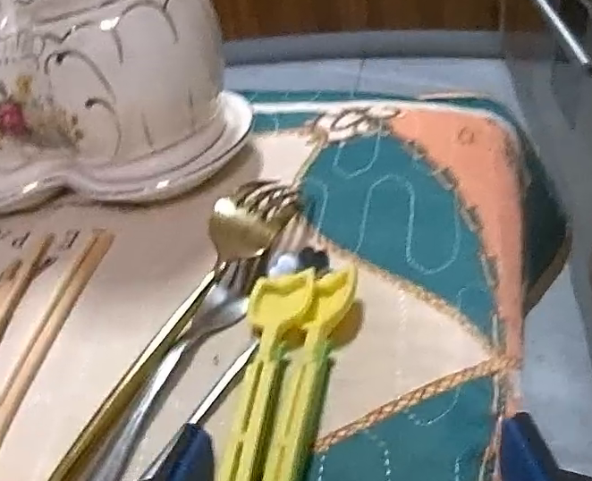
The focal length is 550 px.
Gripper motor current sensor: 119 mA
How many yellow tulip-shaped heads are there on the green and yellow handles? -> There are two yellow tulip-shaped heads.
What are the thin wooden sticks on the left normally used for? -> They look like chopsticks, which are used for picking up food.
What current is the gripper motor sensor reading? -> The gripper motor current sensor reads 119 mA.
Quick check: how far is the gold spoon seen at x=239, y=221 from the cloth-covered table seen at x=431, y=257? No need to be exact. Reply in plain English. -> ~3 in
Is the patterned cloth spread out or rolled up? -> The patterned cloth is spread out flat over the surface.
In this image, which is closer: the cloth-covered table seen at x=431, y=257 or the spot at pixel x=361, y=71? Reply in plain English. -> The cloth-covered table seen at x=431, y=257.
